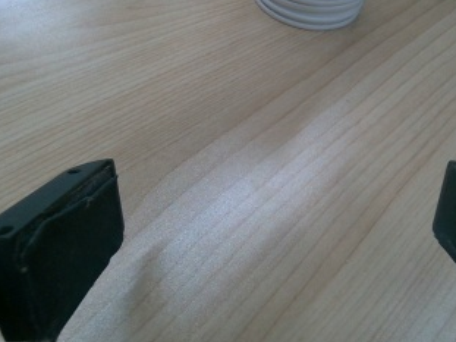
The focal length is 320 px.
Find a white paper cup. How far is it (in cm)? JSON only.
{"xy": [308, 13], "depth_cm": 19.2}
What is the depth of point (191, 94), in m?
0.157
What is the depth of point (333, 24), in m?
0.194
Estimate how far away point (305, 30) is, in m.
0.193
